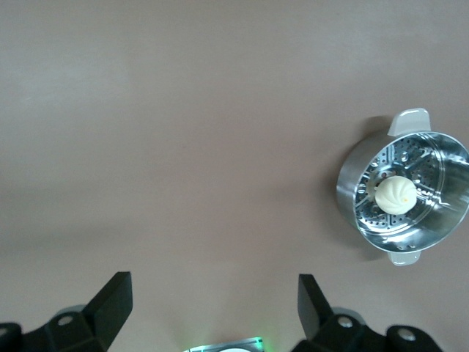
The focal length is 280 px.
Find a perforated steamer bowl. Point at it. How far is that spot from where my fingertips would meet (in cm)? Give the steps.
Where the fingertips would meet: at (217, 280), depth ~ 16.4 cm
Perforated steamer bowl: at (415, 153), depth ~ 57.4 cm
Forward = object depth - fingertip depth = 57.4 - 16.4 = 41.0 cm
Right of the fingertips ~ 37.7 cm
Down from the fingertips ~ -10.8 cm
Distance = sqrt(forward**2 + right**2 + down**2) = sqrt(41.0**2 + 37.7**2 + (-10.8)**2) = 56.7 cm
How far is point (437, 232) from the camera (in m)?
0.568
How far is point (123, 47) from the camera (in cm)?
47.6
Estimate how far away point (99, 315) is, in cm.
11.4
